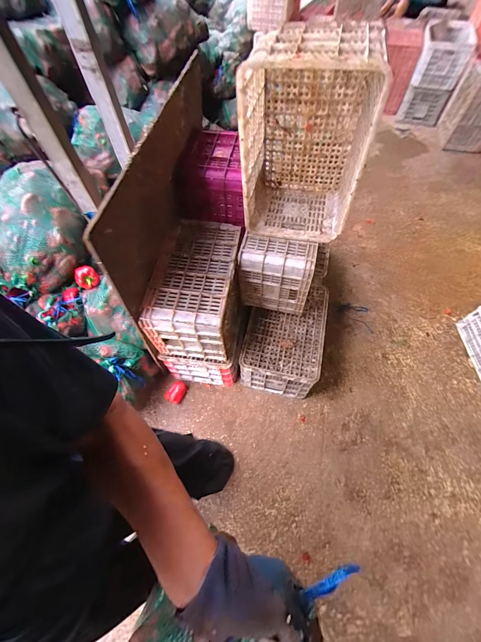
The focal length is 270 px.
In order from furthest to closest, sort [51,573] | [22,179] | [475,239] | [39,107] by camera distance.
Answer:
[475,239] > [22,179] > [39,107] > [51,573]

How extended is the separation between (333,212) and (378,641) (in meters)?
1.574

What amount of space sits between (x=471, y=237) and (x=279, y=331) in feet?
5.439

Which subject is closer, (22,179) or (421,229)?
(22,179)

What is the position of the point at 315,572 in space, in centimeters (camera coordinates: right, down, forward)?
(29.0, 97.6, 105.1)

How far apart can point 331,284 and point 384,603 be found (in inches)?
56.55

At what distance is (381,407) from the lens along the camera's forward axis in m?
1.344

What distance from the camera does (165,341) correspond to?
104.5 cm

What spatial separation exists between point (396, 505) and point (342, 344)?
75.0cm

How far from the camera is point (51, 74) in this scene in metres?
1.388

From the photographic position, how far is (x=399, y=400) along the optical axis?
4.465 ft

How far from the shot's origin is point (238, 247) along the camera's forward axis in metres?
1.059

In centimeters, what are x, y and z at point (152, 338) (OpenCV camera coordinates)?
(-33.1, 6.4, 101.8)

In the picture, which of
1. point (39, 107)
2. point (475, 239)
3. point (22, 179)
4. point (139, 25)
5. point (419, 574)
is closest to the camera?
point (39, 107)

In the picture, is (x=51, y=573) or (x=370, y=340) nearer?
(x=51, y=573)

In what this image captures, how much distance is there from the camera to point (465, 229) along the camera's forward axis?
1.885 m

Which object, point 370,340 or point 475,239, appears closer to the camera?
point 370,340

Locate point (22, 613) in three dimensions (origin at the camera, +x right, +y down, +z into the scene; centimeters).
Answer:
(-24.5, 32.7, 30.3)

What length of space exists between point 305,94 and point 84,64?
658mm

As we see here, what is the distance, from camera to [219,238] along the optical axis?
3.539 feet

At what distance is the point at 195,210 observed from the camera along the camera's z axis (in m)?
1.125

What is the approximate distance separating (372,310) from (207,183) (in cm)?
118.3

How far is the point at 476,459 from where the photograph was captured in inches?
48.31
